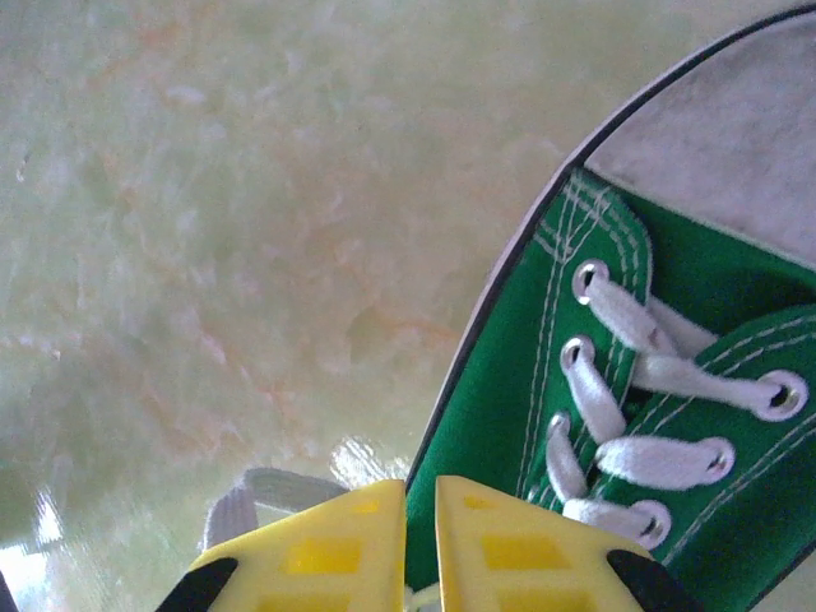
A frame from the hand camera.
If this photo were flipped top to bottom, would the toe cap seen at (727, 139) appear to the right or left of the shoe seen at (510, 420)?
right
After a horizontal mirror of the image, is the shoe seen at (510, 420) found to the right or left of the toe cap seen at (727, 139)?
right
